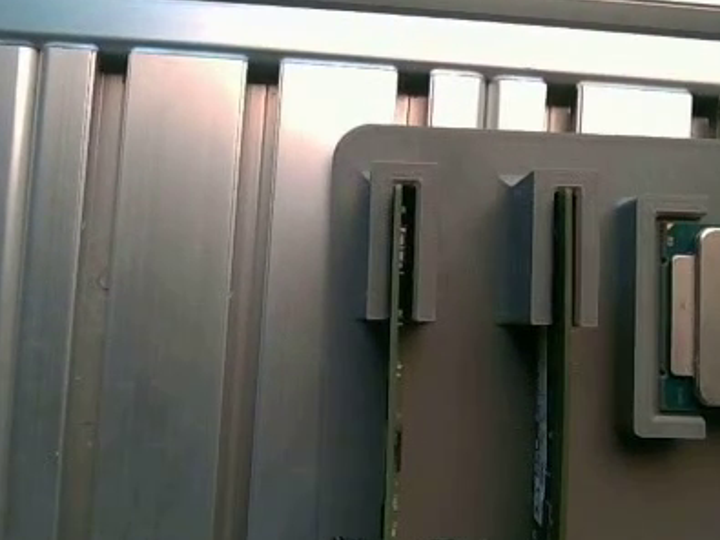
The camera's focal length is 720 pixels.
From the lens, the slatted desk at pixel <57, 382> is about 0.184 metres away.
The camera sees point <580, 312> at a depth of 0.157 metres.
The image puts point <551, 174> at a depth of 0.161 metres.
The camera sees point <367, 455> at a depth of 0.181 metres.
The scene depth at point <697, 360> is 0.167 metres.
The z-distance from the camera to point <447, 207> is 0.183 metres.
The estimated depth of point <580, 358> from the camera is 0.180 metres.
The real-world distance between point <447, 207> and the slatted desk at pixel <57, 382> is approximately 0.110 metres.
